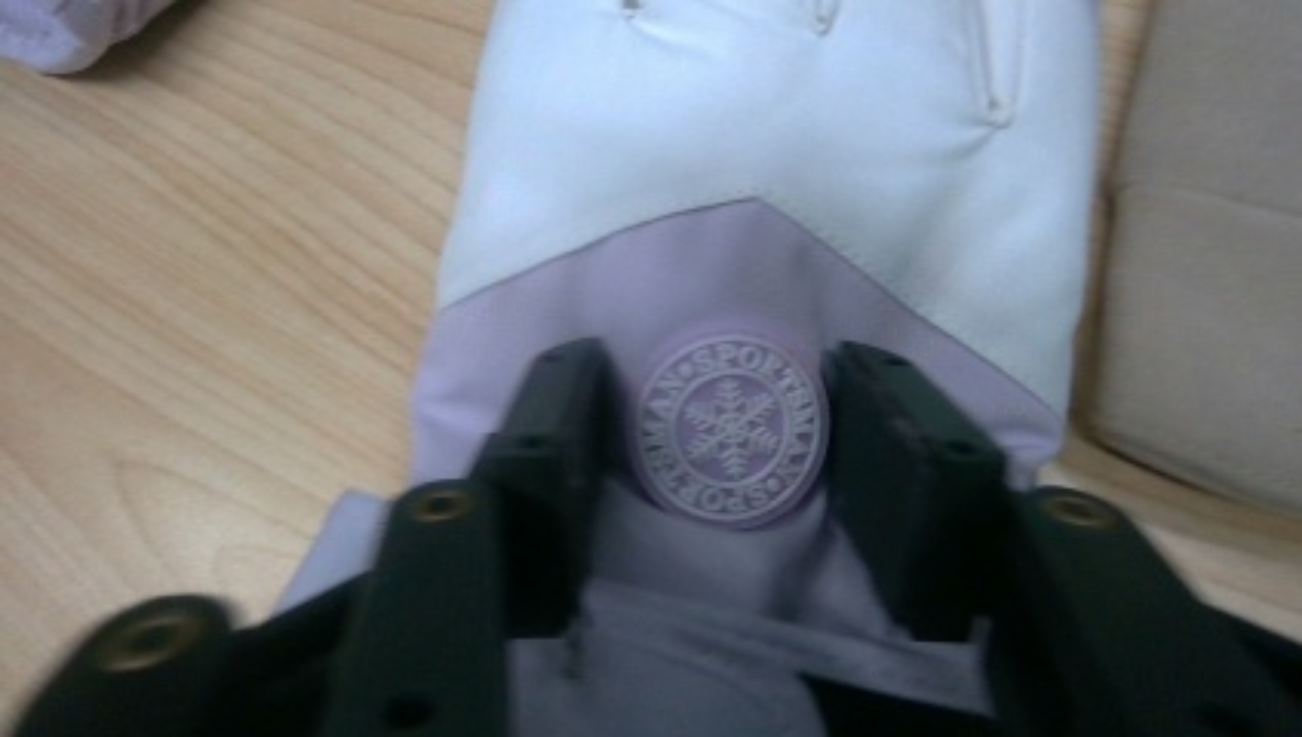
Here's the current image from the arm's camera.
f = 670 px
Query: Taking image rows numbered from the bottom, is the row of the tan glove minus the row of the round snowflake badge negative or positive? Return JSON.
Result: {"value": "positive"}
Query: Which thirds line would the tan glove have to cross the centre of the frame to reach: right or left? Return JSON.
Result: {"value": "left"}
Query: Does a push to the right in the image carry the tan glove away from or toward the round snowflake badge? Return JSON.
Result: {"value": "away from"}
